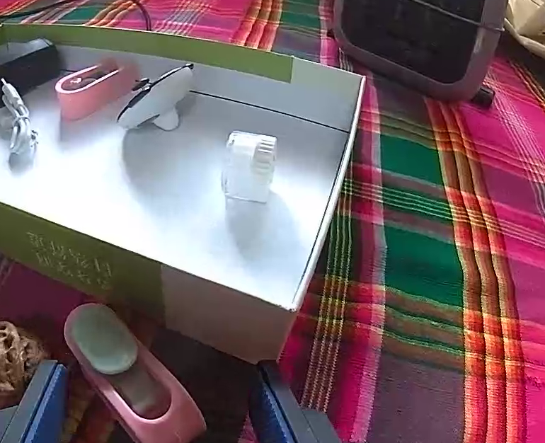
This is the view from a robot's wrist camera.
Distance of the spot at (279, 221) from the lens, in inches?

Somewhere near 7.0 inches.

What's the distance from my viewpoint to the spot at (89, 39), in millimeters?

Its depth is about 232 millimeters.

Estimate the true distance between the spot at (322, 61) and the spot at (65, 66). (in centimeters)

About 17.7 centimeters.

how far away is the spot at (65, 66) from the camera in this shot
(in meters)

Approximately 0.246 meters.

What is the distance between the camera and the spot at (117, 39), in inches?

9.0 inches from the camera.

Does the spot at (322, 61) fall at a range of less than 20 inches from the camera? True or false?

true

